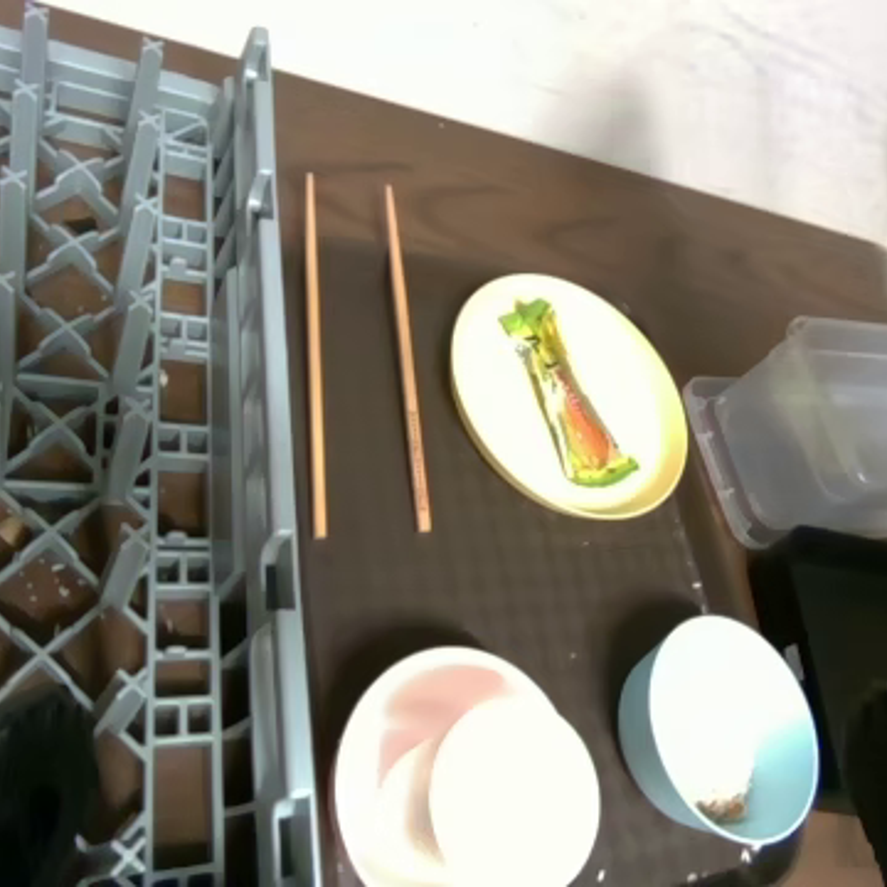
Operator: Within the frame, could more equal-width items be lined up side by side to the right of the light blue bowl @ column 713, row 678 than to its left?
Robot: no
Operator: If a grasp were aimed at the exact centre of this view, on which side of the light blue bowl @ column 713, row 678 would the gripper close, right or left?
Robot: left
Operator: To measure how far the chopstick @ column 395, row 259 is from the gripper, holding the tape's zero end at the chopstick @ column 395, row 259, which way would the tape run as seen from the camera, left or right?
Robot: right
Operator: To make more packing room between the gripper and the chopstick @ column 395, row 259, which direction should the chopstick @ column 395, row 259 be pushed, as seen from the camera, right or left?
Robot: left
